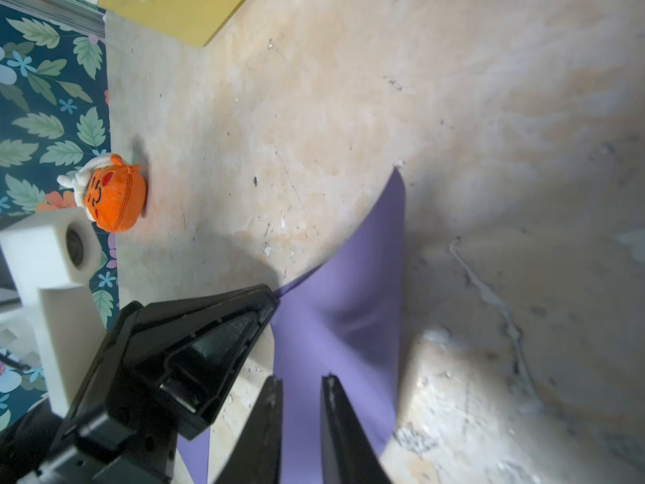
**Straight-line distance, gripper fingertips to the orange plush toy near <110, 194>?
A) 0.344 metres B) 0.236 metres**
A

